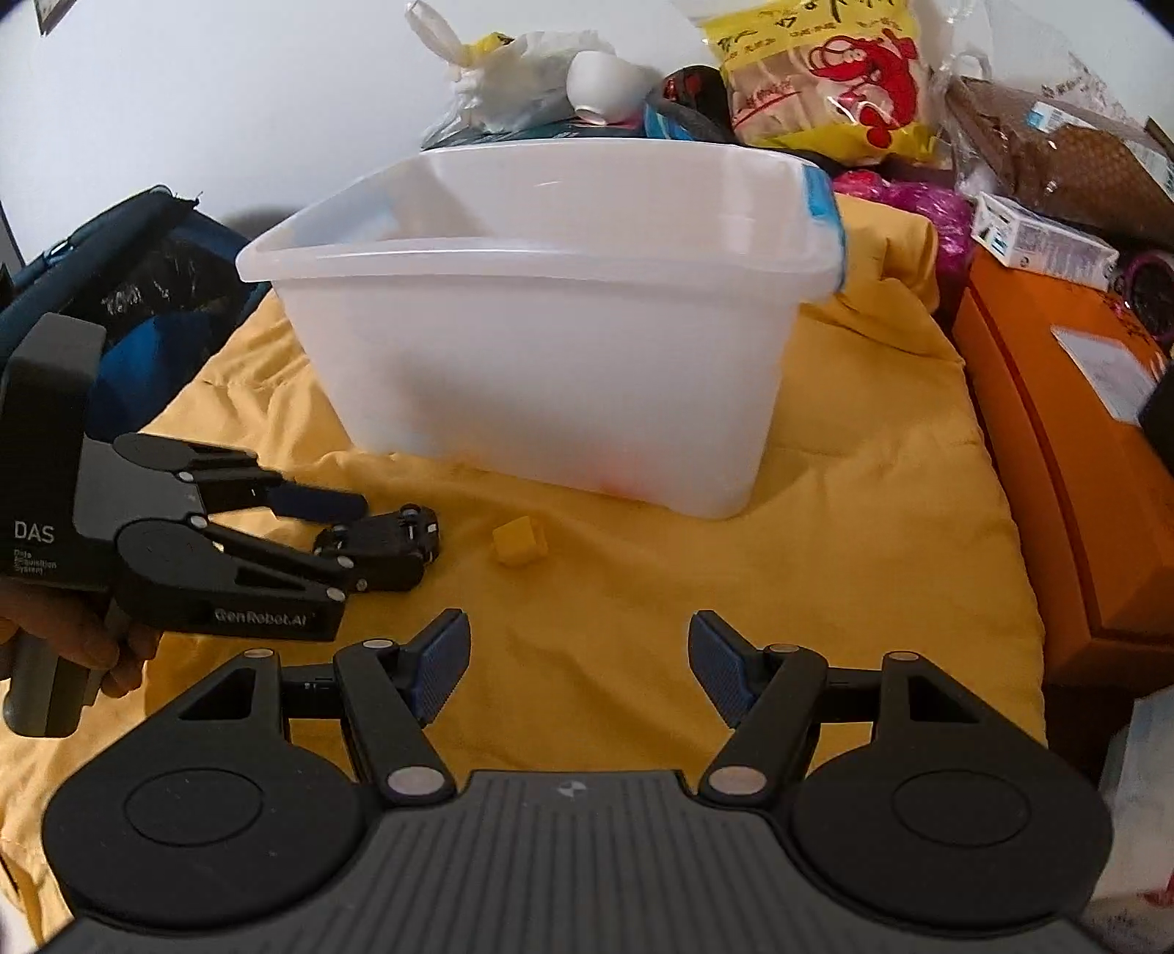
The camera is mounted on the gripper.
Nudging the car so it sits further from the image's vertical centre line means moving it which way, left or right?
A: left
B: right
A

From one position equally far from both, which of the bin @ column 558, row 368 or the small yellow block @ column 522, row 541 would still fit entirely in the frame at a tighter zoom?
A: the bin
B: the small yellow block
B

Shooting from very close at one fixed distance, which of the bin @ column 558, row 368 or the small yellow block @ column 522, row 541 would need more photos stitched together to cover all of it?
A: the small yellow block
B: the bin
B

